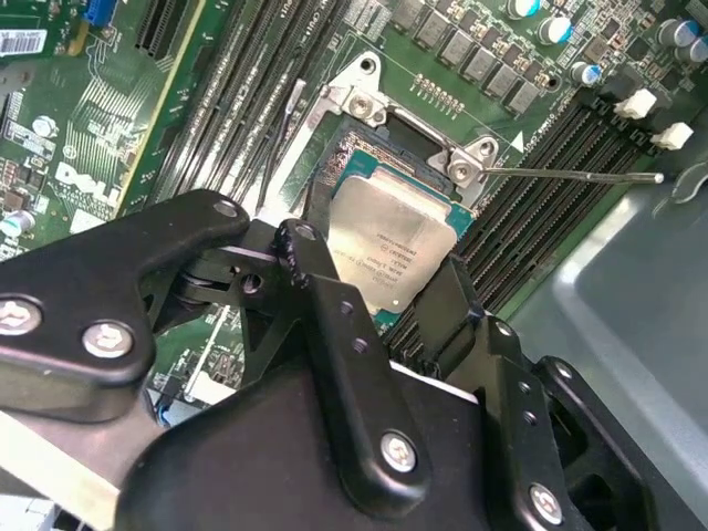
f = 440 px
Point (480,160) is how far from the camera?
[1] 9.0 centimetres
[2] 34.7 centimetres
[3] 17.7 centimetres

3

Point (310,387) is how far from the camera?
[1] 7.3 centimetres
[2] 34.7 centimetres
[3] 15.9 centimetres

1

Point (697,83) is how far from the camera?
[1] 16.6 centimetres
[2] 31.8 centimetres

1

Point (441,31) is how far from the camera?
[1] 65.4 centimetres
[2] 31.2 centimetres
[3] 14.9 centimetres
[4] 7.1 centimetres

3

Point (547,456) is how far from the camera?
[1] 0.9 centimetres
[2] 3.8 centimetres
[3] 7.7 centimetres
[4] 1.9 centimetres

3

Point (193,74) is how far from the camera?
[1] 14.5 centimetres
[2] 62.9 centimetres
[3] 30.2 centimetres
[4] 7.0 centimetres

1

